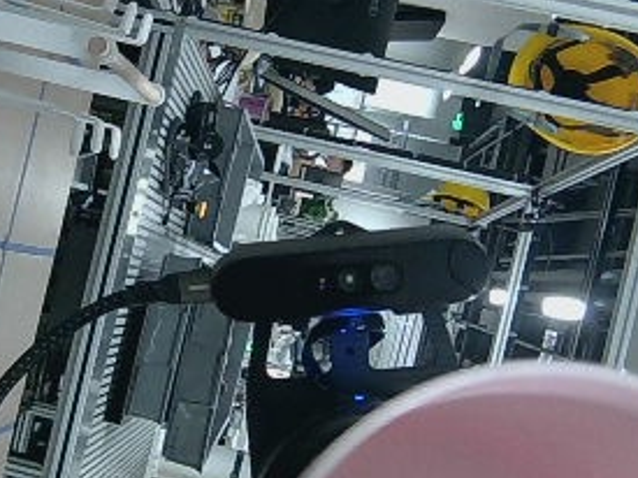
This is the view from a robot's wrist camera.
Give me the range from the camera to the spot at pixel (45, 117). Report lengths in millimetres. Roughly 1228 millimetres.
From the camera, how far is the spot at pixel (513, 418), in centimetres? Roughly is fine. Roughly 21 centimetres.
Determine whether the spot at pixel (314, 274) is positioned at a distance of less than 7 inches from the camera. nope
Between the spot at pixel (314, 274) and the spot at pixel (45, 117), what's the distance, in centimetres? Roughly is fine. 97 centimetres
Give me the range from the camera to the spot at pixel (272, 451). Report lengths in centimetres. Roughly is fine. It's about 33 centimetres away.
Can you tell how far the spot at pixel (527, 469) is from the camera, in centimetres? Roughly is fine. 22 centimetres or so.
